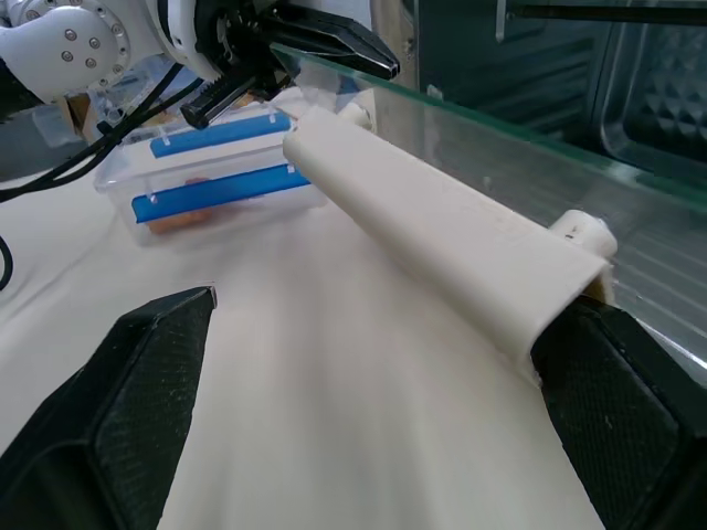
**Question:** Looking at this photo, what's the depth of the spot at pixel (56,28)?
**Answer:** 22.9 cm or so.

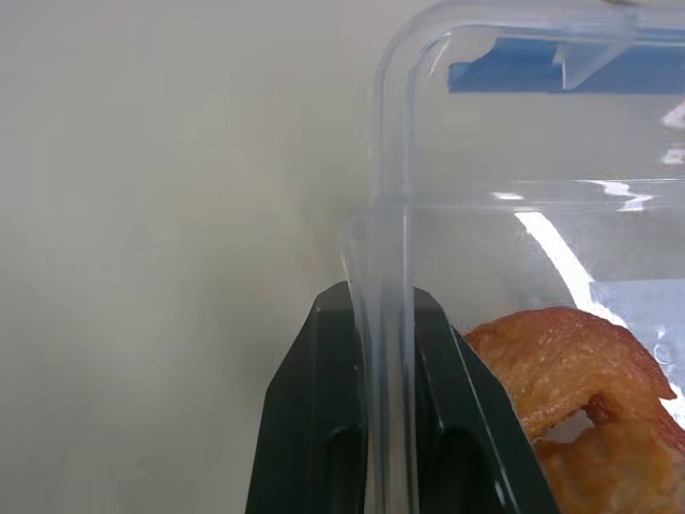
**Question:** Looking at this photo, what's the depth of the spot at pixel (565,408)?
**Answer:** 9.6 cm or so.

